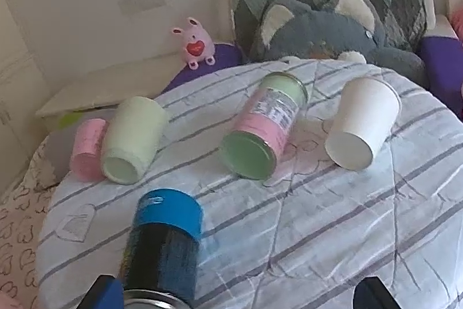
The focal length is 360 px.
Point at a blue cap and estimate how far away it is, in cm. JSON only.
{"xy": [170, 211], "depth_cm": 29.9}
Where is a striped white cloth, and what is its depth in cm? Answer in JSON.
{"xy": [358, 255], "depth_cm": 27.6}
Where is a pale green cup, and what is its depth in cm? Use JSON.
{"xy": [133, 139], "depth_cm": 42.5}
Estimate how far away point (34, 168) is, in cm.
151.8
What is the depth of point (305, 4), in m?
0.991
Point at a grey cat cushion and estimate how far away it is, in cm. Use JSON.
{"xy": [330, 31], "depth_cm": 94.3}
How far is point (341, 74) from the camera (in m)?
0.521
